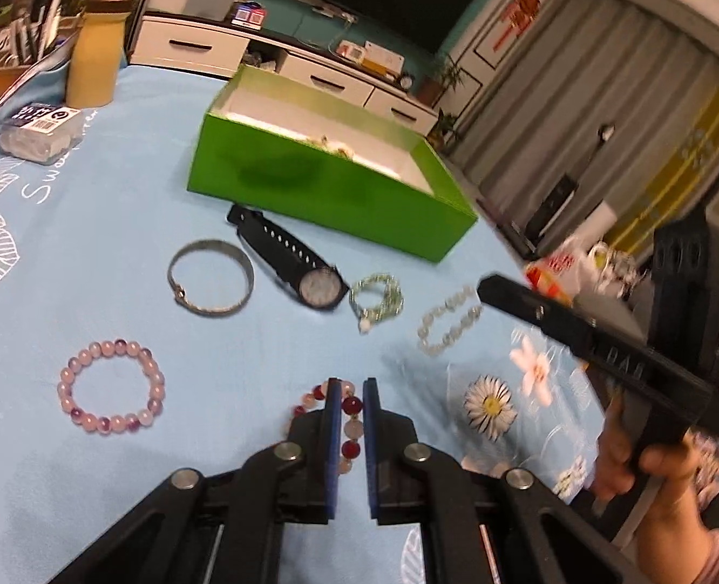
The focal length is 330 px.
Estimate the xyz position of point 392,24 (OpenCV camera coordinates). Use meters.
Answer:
(0.234, -1.772, 1.652)

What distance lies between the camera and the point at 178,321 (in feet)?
0.567

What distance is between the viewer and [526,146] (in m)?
2.168

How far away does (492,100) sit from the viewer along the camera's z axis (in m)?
2.364

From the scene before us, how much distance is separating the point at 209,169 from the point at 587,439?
0.505 m

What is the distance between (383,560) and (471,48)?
9.526 feet

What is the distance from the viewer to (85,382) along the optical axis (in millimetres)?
119

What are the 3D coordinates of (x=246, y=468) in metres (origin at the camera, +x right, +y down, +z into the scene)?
(-0.027, 0.043, 0.070)

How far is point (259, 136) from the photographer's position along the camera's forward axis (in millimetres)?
222

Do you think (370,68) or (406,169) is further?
(370,68)

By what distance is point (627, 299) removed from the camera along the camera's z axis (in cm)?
125.3

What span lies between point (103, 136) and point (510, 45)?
3004 mm

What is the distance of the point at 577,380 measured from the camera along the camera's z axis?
1.287 ft

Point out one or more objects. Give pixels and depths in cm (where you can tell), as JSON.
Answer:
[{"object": "clear bead bracelet", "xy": [450, 319]}, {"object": "pink bead bracelet", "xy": [111, 387]}, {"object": "green bead bracelet", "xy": [377, 298]}, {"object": "black watch", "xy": [291, 260], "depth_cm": 22.2}, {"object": "metal bangle", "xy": [211, 278]}, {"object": "red-and-white bead bracelet", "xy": [353, 430]}]

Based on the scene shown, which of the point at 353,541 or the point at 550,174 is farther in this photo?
the point at 550,174

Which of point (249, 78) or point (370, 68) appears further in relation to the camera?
point (370, 68)

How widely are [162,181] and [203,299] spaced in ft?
0.428

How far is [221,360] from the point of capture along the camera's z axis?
0.567 ft
